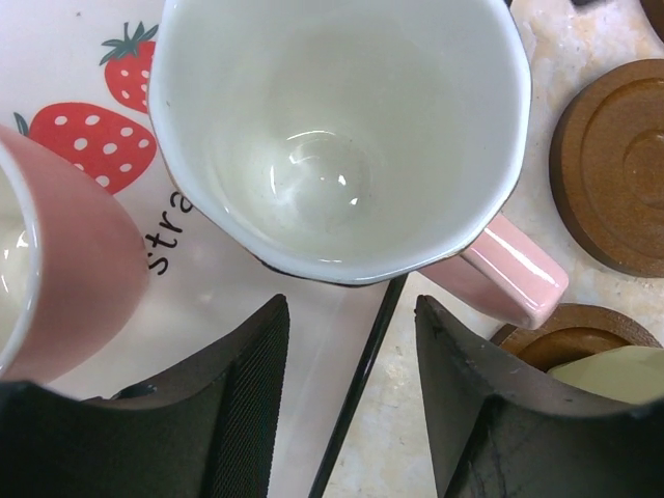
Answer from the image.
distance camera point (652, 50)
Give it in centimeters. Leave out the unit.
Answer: 22.7
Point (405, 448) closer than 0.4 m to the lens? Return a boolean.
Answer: True
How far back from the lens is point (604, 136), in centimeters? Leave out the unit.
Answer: 21.3
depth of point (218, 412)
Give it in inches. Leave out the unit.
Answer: 2.7
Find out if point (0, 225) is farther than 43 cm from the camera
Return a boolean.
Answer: False
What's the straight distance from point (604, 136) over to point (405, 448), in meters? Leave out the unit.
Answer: 0.179
